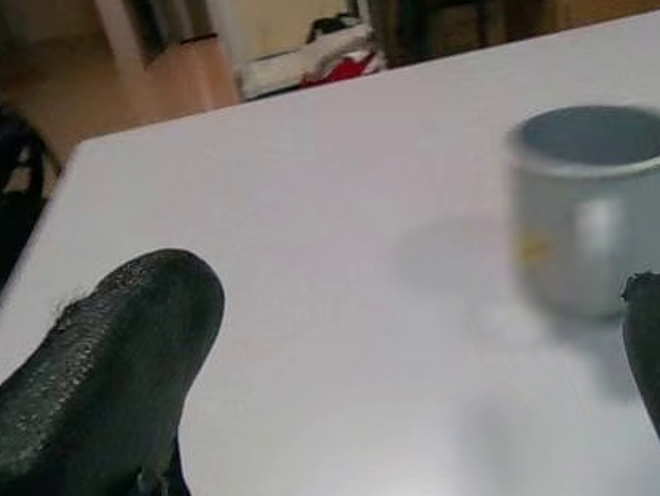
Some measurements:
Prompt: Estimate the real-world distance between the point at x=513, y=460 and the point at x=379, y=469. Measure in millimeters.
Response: 52 mm.

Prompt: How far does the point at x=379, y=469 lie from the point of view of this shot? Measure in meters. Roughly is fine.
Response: 0.25 m.

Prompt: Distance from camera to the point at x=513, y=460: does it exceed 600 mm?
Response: No.

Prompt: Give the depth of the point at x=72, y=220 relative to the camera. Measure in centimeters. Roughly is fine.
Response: 50 cm.

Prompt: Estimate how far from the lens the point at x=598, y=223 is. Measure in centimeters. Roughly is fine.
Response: 25 cm.

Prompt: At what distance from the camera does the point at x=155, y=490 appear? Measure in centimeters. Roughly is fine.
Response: 8 cm.

